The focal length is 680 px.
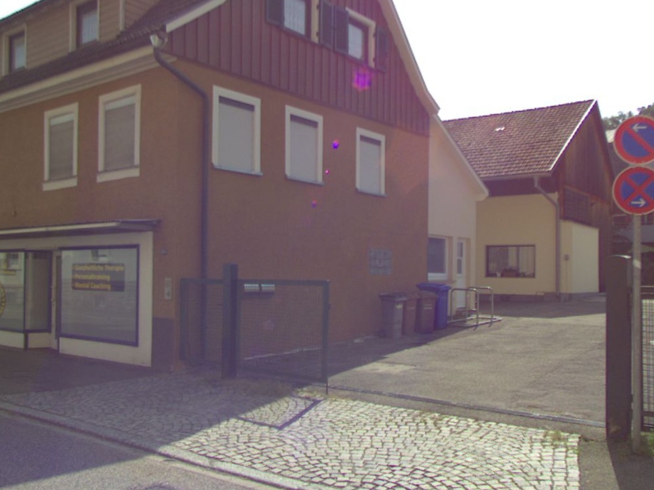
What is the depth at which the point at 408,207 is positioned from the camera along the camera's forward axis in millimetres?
16811

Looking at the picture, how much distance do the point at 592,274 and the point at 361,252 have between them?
1675 centimetres

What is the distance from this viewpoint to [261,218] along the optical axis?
12.5m

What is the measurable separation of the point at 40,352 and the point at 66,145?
4.27m

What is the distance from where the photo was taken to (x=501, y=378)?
33.0 feet

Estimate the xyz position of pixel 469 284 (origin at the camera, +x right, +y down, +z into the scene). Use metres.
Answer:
(4.13, 1.11, 20.14)

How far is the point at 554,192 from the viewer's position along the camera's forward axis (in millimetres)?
26538

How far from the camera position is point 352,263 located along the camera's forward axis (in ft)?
48.8

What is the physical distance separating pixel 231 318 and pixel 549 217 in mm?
18096

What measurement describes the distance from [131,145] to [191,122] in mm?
1286

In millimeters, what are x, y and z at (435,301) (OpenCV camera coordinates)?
(2435, 1253, 15513)

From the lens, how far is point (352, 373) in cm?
1055

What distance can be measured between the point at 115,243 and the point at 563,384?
7.58 m

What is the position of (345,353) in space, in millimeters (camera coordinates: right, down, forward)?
(346, 2018, 12989)

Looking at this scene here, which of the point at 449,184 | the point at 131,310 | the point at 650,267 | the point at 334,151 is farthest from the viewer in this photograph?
the point at 650,267

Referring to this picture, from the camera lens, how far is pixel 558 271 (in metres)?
26.3

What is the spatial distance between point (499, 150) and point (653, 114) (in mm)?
22212

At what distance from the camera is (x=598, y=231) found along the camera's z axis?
30.9 meters

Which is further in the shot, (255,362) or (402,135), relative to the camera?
(402,135)

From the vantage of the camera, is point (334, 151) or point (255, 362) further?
point (334, 151)

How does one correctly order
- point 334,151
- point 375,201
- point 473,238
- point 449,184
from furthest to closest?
point 473,238 > point 449,184 > point 375,201 > point 334,151

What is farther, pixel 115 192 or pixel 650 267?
pixel 650 267

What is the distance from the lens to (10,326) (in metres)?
14.2
